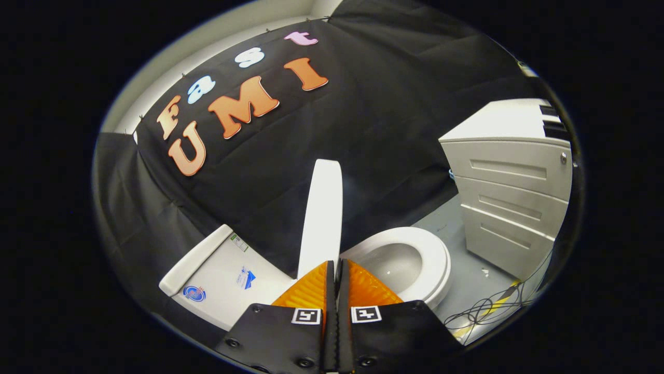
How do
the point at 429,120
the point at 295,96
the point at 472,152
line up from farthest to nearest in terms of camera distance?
1. the point at 429,120
2. the point at 295,96
3. the point at 472,152

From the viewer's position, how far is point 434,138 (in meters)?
1.016

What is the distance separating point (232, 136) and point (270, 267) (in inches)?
33.88

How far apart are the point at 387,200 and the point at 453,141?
76.0cm

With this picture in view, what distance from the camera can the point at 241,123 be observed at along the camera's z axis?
2.676 ft

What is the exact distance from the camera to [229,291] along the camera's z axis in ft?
0.927

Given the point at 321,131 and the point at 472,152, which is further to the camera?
the point at 321,131

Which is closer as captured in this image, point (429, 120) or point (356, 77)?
point (356, 77)

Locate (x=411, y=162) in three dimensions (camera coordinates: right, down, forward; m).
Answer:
(0.496, -0.249, 1.051)

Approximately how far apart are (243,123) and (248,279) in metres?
0.933

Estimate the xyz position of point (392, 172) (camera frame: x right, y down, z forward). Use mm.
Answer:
(351, -165, 1047)

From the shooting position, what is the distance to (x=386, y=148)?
39.49 inches

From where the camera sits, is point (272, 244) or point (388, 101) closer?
point (388, 101)

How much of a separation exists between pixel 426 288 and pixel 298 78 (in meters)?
1.253

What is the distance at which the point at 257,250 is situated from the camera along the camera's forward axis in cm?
108.9

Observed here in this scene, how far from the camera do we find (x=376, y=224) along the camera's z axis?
1129mm

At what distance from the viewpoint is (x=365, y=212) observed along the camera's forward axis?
109.1 cm

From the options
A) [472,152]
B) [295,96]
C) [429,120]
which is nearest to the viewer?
[472,152]

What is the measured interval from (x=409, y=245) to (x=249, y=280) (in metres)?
0.474

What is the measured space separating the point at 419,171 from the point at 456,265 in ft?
2.460

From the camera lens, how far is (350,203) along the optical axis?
3.469ft

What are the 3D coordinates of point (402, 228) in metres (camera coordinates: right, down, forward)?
(0.190, 0.114, 0.468)

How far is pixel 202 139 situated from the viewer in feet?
2.562
